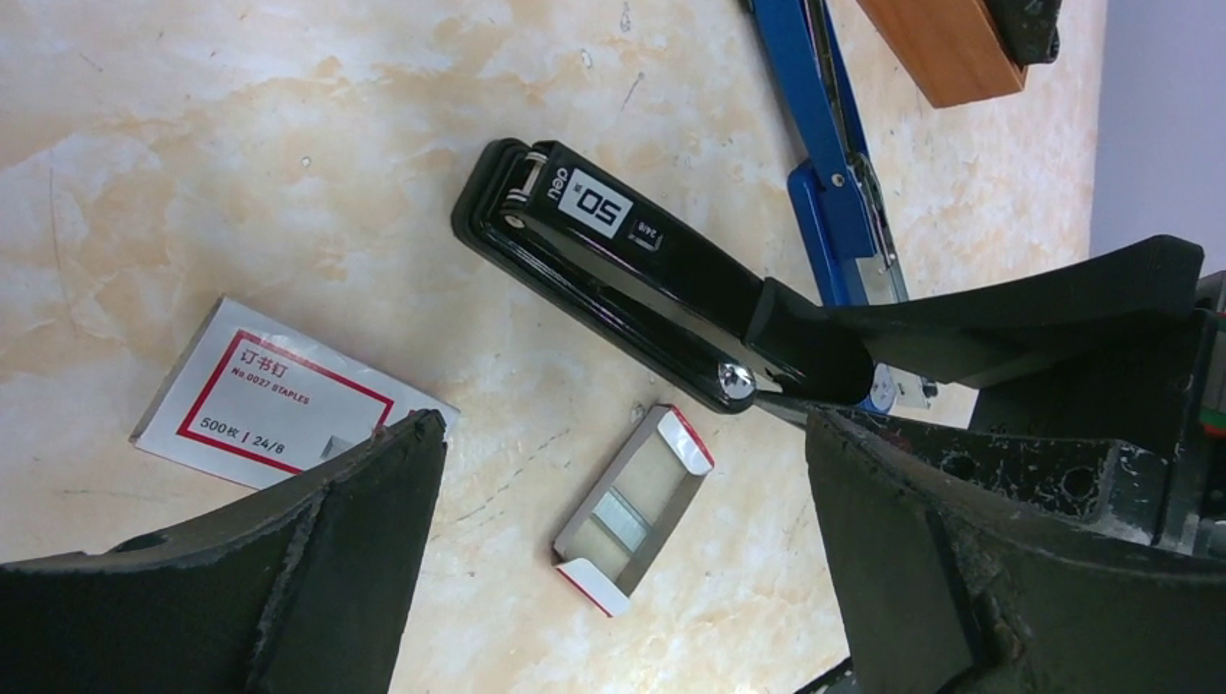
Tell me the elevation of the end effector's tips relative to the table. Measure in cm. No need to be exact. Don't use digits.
Seven centimetres.
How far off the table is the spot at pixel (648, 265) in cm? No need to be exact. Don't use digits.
Four centimetres.
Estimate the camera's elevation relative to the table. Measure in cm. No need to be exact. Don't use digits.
Eighteen centimetres.
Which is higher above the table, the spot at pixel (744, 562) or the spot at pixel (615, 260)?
The spot at pixel (615, 260).
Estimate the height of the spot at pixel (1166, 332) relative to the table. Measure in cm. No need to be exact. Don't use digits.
Fifteen centimetres.
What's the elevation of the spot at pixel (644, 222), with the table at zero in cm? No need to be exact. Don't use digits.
Four centimetres.
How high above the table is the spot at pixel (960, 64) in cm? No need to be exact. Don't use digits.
Three centimetres.
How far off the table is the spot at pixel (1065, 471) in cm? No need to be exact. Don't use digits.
Fourteen centimetres.
